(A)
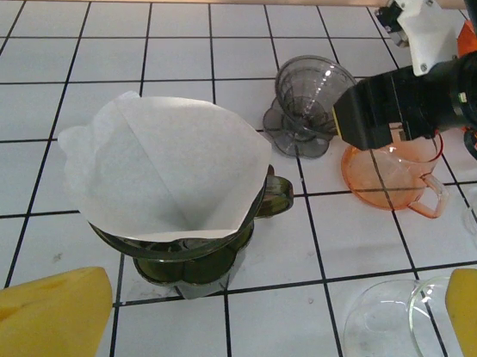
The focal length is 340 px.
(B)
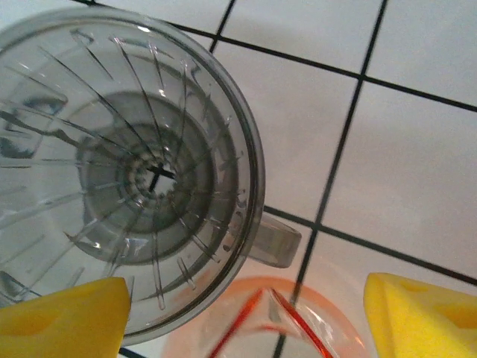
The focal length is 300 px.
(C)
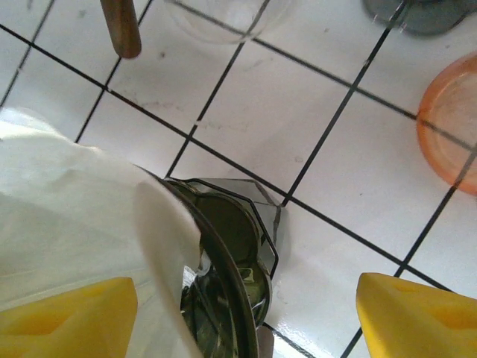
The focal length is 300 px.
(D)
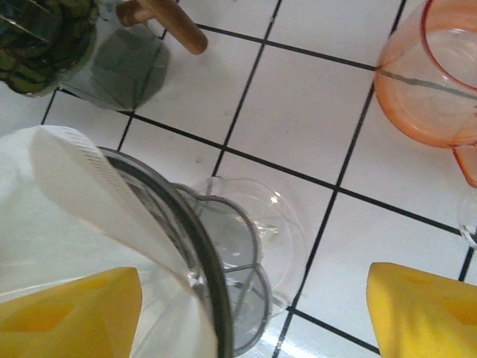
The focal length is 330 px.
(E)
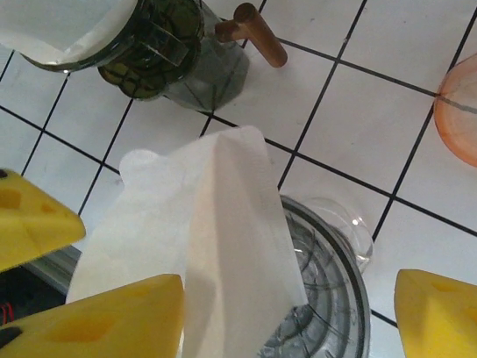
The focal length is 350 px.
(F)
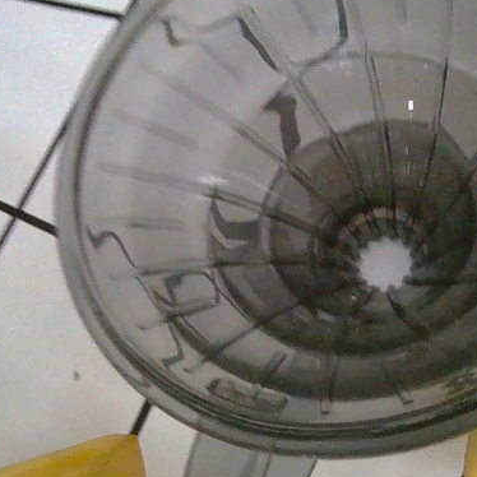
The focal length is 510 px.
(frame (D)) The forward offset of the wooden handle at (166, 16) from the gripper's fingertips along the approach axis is 0.189 metres.
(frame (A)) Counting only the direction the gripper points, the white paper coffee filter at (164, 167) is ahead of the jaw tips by 0.133 metres.
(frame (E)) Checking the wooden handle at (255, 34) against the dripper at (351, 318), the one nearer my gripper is the dripper.
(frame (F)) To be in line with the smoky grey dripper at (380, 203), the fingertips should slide 0.025 metres to the right.
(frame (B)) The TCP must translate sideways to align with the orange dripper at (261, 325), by 0.010 metres to the right.
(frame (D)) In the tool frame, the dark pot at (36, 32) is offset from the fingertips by 0.103 metres to the left, 0.057 metres up and 0.101 metres forward.
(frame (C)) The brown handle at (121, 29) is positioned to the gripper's left.
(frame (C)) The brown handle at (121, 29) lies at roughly 0.206 metres from the camera.
